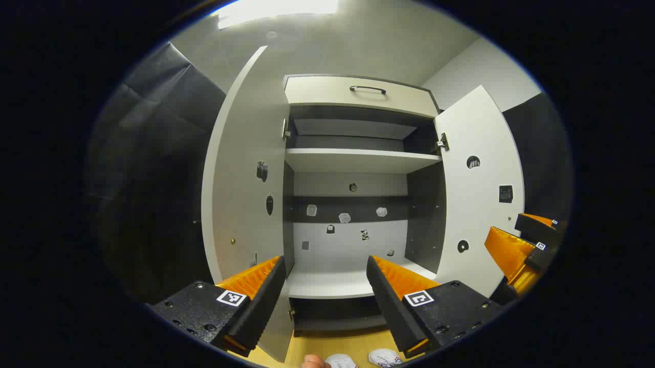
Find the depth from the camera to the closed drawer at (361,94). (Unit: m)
The closed drawer at (361,94) sits about 0.417 m away.

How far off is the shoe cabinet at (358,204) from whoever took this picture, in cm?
The shoe cabinet at (358,204) sits about 62.1 cm away.

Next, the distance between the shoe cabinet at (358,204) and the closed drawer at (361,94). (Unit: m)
~0.446 m

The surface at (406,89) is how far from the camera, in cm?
It's about 43.4 cm away.

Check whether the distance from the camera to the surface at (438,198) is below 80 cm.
yes

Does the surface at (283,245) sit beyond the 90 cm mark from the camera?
no

